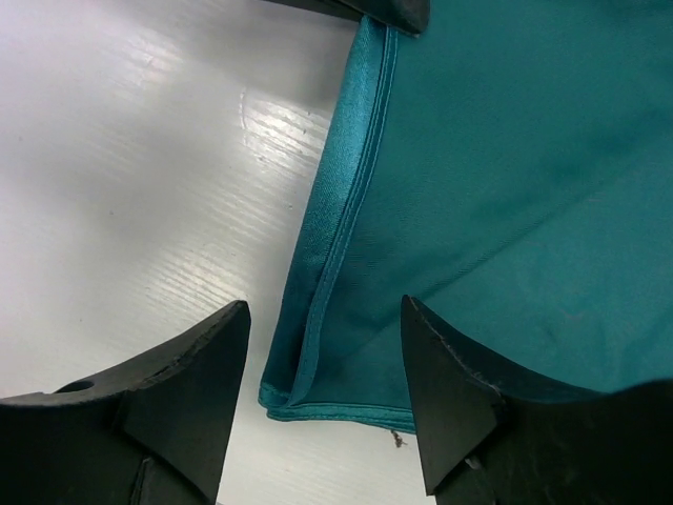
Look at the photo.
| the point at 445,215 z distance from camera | 8 in |
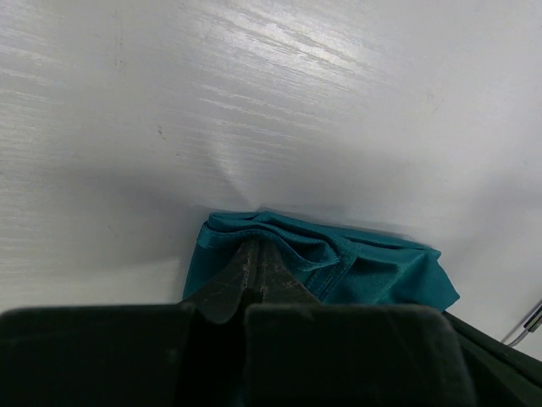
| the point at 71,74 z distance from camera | 4 in |
